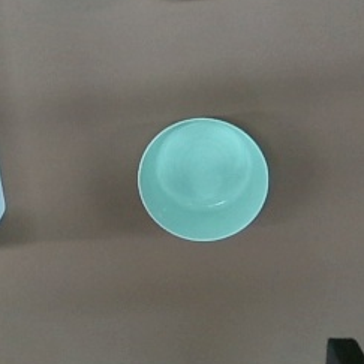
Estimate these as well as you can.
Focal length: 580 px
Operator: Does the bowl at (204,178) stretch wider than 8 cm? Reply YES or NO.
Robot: YES
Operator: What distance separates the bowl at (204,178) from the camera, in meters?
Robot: 0.579
